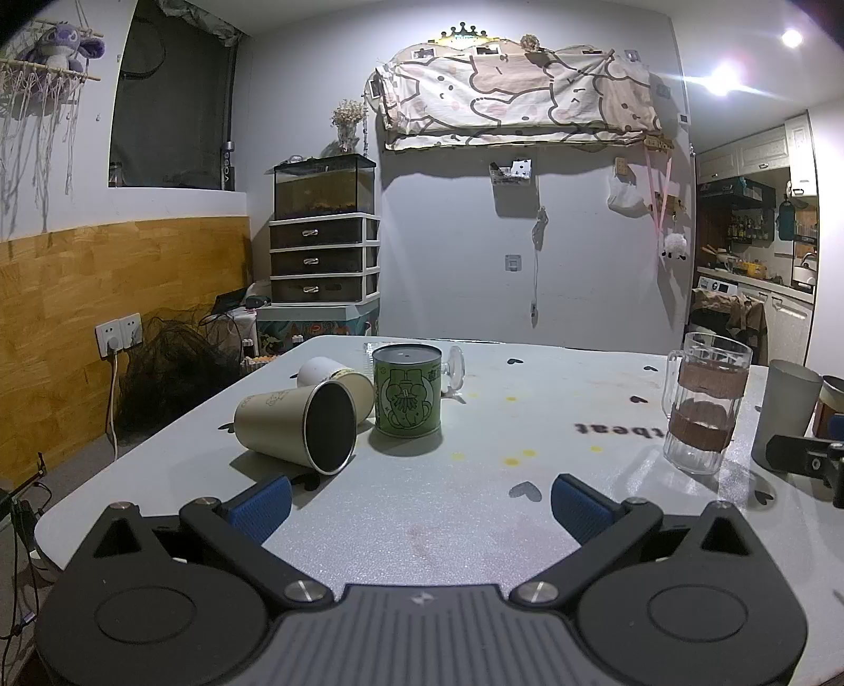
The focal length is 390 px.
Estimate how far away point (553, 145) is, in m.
1.066
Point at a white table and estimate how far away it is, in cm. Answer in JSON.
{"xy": [422, 528], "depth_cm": 27.9}
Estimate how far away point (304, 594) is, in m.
0.060
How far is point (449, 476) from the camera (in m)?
0.344
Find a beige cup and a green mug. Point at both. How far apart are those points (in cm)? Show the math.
Beige cup: pixel (293, 430), depth ≈ 30.9 cm
Green mug: pixel (408, 390), depth ≈ 39.2 cm
Offset in the image plane ≈ 9.7 cm
Depth offset = 39.2 - 30.9 = 8.3 cm
Total distance = sqrt(offset in the image plane^2 + depth offset^2) = sqrt(9.7^2 + 8.3^2) = 12.8 cm
